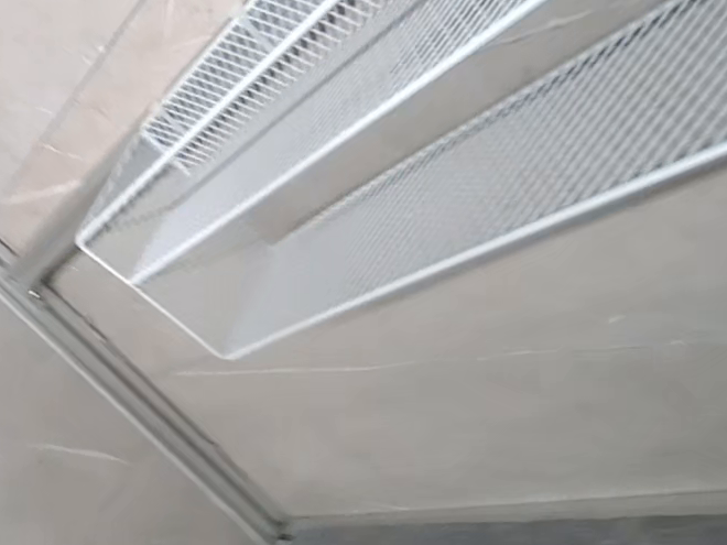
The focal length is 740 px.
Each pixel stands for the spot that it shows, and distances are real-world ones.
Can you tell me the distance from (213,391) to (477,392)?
0.29m

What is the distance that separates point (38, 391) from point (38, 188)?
0.751 feet

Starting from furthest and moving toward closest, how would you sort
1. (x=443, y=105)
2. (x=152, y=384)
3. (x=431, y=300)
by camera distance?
(x=152, y=384), (x=431, y=300), (x=443, y=105)

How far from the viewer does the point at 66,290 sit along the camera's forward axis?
0.77 metres

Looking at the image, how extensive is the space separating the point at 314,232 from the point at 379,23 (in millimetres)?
162

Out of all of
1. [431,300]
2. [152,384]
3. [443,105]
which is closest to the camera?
[443,105]

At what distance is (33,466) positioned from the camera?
73.3cm

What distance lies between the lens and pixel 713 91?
1.030 ft

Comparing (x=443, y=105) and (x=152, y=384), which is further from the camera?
(x=152, y=384)

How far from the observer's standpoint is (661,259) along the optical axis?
49.5 centimetres

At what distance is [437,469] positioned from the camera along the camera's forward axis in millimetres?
704

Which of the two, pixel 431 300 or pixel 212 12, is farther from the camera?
pixel 431 300

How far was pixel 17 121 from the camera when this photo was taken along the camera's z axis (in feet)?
2.01

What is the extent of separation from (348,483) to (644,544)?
0.30 meters

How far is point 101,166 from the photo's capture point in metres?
0.58

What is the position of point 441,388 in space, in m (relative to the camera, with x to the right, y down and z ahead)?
(0.055, 0.089, 0.634)

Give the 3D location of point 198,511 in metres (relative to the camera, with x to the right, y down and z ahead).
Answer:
(-0.195, 0.270, 0.860)

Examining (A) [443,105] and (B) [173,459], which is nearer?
(A) [443,105]

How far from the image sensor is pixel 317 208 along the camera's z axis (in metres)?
0.53

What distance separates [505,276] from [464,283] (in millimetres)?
27

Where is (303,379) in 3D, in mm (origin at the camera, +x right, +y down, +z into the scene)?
(-58, 93, 698)

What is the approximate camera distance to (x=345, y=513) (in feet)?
2.71

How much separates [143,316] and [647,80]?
524mm
